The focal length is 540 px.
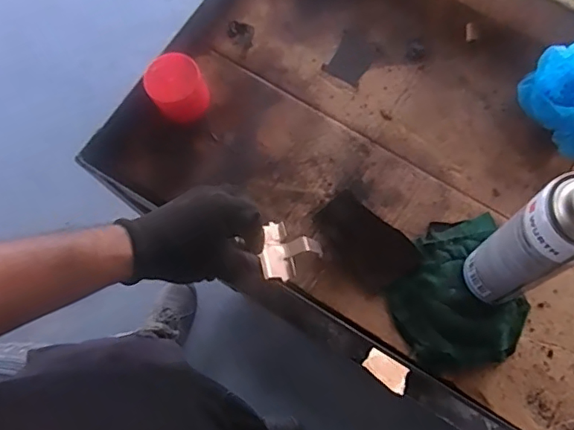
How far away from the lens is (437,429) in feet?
4.474

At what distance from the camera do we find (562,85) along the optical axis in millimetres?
599

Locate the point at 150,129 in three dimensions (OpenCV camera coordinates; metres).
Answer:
(-0.160, -0.100, 0.651)

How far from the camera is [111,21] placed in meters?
1.695

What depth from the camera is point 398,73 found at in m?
0.667

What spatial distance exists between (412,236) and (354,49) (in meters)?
0.250

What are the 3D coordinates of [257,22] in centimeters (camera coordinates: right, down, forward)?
(-3.6, -24.4, 70.2)

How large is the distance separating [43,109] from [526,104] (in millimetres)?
1440

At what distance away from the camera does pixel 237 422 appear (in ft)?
1.906

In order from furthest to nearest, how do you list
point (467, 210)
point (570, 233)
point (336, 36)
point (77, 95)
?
point (77, 95), point (336, 36), point (467, 210), point (570, 233)

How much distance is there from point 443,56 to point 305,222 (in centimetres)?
27.2

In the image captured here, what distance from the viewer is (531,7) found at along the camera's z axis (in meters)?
0.649

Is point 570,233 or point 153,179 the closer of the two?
point 570,233

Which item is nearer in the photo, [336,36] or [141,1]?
[336,36]

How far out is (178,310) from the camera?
136.9cm

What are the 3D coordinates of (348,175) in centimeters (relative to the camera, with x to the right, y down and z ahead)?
(7.2, -4.5, 63.0)

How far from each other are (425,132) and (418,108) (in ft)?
0.105

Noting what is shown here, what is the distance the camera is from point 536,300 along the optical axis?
1.872 ft

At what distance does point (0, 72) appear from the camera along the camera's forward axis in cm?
170.9

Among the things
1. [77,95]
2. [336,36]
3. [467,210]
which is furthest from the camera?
[77,95]

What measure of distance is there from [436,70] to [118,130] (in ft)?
1.280

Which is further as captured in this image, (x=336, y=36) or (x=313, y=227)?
(x=336, y=36)

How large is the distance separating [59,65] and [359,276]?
4.704 ft
